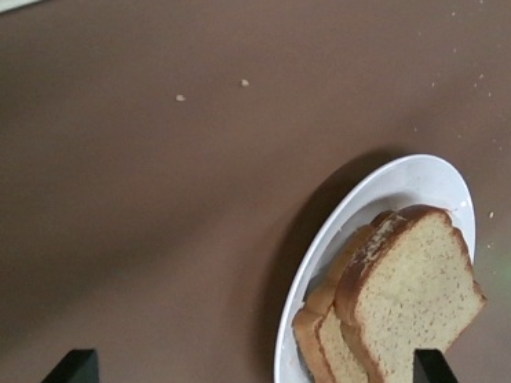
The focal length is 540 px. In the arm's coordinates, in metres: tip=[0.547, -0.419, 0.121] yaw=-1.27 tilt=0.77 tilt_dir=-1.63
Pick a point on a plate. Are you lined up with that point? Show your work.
Plate: pixel (397, 189)
Going straight down, the gripper lands at: (94, 231)
Gap right in the image: about 0.211 m
Gap up in the image: about -0.035 m (measured parallel to the ground, though from here the point appears above the landing spot)
Image right, in the arm's axes = (cos(yaw), sin(yaw)) = (cos(-1.27), sin(-1.27)) = (0.296, -0.955)
Image up, in the arm's axes = (-sin(yaw), cos(yaw)) = (0.955, 0.296)
Move = gap right * image right + gap up * image up = 0.211 * (0.296, -0.955) + (-0.035) * (0.955, 0.296) = (0.029, -0.212) m
Target = tip + move = (0.547, -0.419) + (0.029, -0.212) = (0.576, -0.631) m
Distance to move = sqrt(0.029^2 + (-0.212)^2) = 0.214 m
Lined up (within 0.02 m)? 0.214 >= 0.02, so no
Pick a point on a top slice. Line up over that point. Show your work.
Top slice: pixel (412, 298)
Going straight down, the gripper lands at: (94, 231)
Gap right in the image: about 0.183 m
Gap up in the image: about -0.095 m
Image right, in the arm's axes = (cos(yaw), sin(yaw)) = (cos(-1.27), sin(-1.27)) = (0.296, -0.955)
Image up, in the arm's axes = (-sin(yaw), cos(yaw)) = (0.955, 0.296)
Move = gap right * image right + gap up * image up = 0.183 * (0.296, -0.955) + (-0.095) * (0.955, 0.296) = (-0.037, -0.203) m
Target = tip + move = (0.547, -0.419) + (-0.037, -0.203) = (0.510, -0.622) m
Distance to move = sqrt((-0.037)^2 + (-0.203)^2) = 0.206 m
Already lined up (within 0.02 m)? 0.206 >= 0.02, so no
